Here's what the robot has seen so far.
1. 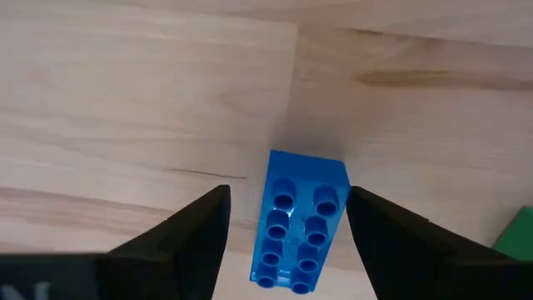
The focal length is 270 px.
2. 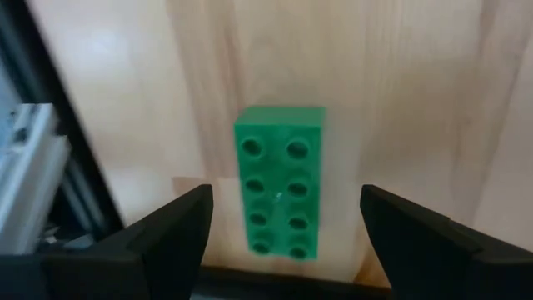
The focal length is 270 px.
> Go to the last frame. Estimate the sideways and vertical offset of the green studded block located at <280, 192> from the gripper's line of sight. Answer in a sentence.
You'd go 5 millimetres to the left and 5 millimetres up.
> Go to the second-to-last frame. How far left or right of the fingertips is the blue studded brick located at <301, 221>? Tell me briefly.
3 millimetres to the right or so.
